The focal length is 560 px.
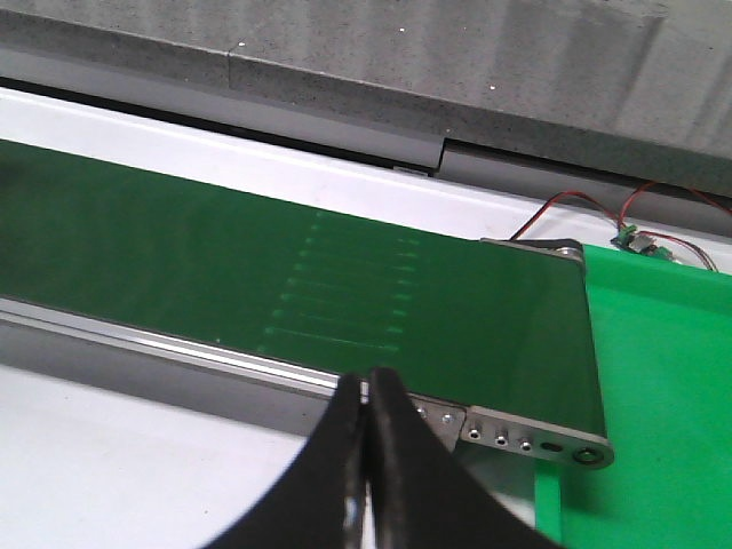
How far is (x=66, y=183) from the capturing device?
40.4 cm

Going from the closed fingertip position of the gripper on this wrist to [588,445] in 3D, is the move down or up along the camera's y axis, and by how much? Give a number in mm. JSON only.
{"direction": "down", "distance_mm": 65}

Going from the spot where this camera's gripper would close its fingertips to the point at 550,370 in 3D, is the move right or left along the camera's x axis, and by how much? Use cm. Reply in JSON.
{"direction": "right", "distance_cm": 10.5}

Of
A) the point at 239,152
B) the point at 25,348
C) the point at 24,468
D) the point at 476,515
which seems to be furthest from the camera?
the point at 239,152

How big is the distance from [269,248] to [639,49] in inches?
20.72

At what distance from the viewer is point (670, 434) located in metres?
0.377

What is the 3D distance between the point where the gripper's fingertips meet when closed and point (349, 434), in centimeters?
3.1

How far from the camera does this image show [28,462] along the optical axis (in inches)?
12.77

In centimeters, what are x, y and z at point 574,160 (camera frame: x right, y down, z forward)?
(18.8, -9.4, 51.7)

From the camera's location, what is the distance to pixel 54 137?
562mm

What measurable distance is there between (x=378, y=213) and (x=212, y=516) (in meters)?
0.302

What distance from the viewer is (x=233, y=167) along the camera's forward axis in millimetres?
557

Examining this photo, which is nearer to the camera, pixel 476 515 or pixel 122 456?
pixel 476 515

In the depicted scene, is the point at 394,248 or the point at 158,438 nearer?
the point at 158,438

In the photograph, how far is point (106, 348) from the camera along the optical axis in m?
0.327

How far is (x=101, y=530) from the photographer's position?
301mm

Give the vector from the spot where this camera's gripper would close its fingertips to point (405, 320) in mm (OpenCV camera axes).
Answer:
(21, 4, 230)

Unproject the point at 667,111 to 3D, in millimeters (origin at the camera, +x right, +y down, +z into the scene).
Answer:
(283, -144, 538)

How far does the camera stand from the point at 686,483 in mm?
351

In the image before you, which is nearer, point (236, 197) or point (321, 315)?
point (321, 315)

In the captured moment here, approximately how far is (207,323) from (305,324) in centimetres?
5.7

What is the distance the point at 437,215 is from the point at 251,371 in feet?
0.901

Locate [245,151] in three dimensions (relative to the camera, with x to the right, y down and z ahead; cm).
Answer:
(-12.9, -11.4, 57.7)

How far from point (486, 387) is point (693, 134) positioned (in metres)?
0.351

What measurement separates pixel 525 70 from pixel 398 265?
30.9 cm

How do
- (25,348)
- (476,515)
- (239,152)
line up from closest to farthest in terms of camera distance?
(476,515) → (25,348) → (239,152)

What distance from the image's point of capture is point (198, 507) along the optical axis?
0.316m
